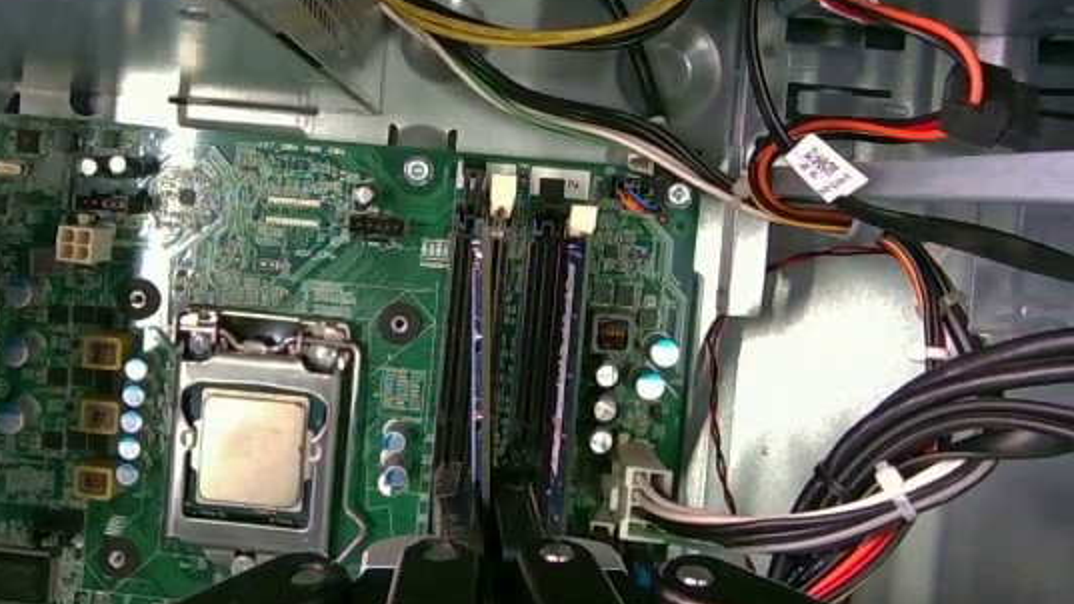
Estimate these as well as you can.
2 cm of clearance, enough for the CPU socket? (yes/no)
No

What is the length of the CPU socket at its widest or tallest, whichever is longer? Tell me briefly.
6.5 cm or so.

